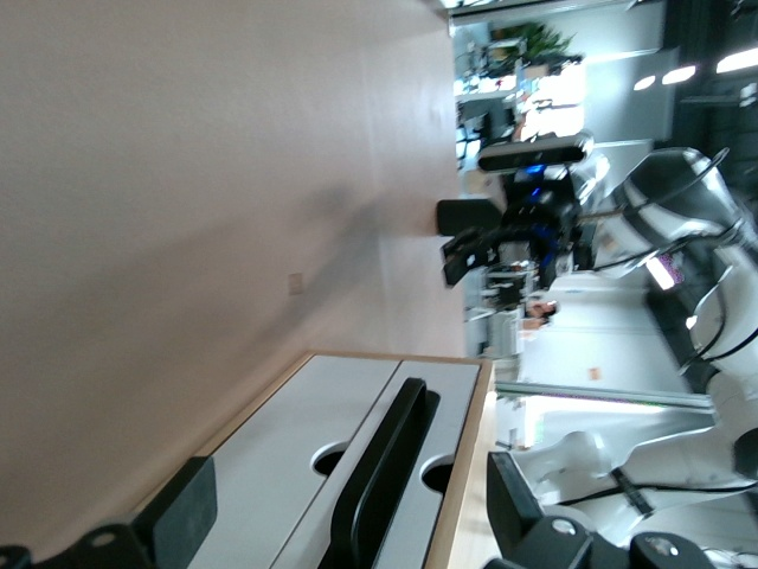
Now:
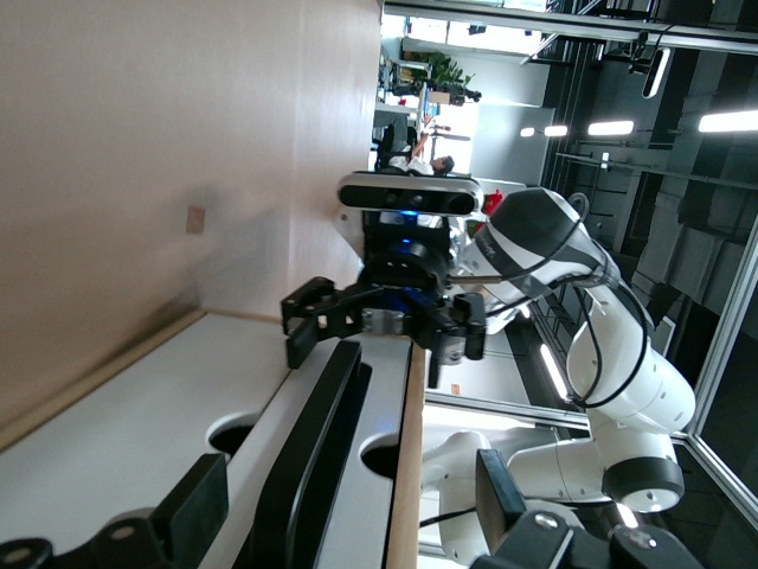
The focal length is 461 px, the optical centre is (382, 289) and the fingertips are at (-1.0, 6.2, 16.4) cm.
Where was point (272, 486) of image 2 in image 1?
[342, 503]
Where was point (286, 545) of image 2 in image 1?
[352, 549]
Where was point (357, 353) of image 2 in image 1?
[420, 387]
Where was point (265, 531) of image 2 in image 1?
[337, 536]
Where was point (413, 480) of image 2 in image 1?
[458, 494]
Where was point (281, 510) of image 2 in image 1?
[346, 521]
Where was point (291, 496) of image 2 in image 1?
[353, 511]
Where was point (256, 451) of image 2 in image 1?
[342, 474]
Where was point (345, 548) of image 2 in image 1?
[398, 547]
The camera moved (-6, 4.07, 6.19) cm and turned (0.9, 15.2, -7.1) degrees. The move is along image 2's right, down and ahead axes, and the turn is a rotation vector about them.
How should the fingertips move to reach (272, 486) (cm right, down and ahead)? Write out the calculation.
Same point in image 1: (342, 503)
Lens distortion: small
Without the rotation = (342, 503) rotated by (-0.9, -15.2, 7.1) degrees = (183, 512)
Shift in x = 183 − 272 = -89 px
Pixels from centre = 183 − 382 = -199 px
Depth = (focal length × move right − pixels from centre × move ahead) ÷ shift = (461 × (-6) − (-199) × 6.19) ÷ (-89) = (-2766 − (-1231.81)) ÷ (-89) = -1534.19 ÷ (-89) = 17.2 cm
Right of the camera = (x − centre x) × depth ÷ focal length = (272 − 382) × 17.2 ÷ 461 = -4.1 cm
Down from the camera = (y − centre y) × depth ÷ focal length = (486 − 289) × 17.2 ÷ 461 = 7.4 cm
From the fingertips = (right, down, depth) − fingertips = (-4.1, 7.4, 17.2) − (-1.0, 6.2, 16.4) = (-3.1, 1.2, 0.8) cm
Between the fingers? maybe
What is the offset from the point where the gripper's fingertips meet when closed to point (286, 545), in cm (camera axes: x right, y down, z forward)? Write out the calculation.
Same point in image 1: (352, 549)
Lens distortion: small
Without the rotation = (352, 549) rotated by (-0.9, -15.2, 7.1) degrees = (187, 562)
Shift in x = 187 − 286 = -99 px
Pixels from centre = 187 − 382 = -195 px
Depth = (focal length × move right − pixels from centre × move ahead) ÷ shift = (461 × (-6) − (-195) × 6.19) ÷ (-99) = (-2766 − (-1207.05)) ÷ (-99) = -1558.95 ÷ (-99) = 15.7 cm
Right of the camera ≈ -3.4 cm
Down from the camera ≈ 8.8 cm
From the fingertips = (right, down, depth) − fingertips = (-3.4, 8.8, 15.7) − (-1.0, 6.2, 16.4) = (-2.4, 2.6, -0.7) cm
Between the fingers? no
